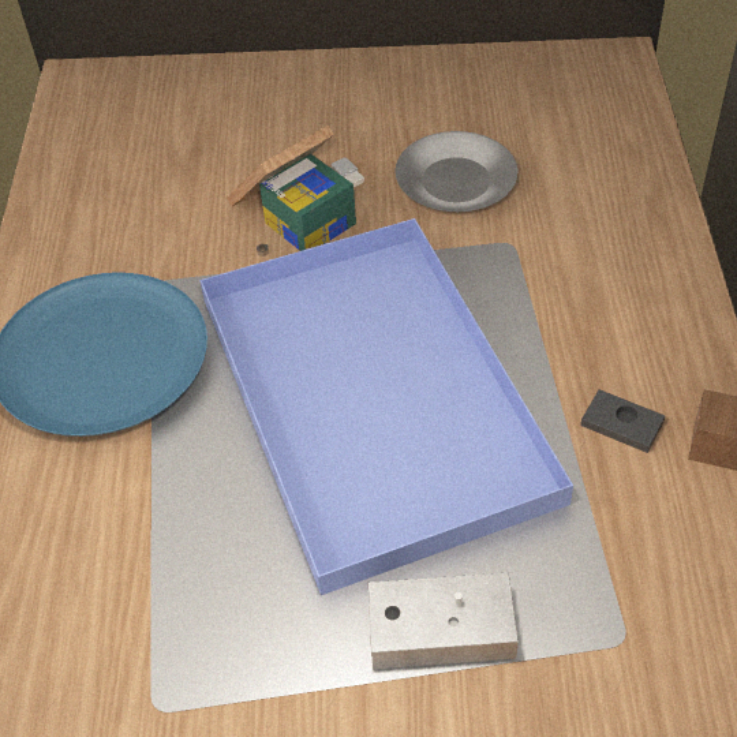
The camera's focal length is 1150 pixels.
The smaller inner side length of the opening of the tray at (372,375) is 0.240m.
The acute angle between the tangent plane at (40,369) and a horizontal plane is 0°.
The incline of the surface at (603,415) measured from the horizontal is 0°.
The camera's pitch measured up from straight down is 40°.
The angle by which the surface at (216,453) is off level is 0°.
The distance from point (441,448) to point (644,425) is 0.197m.
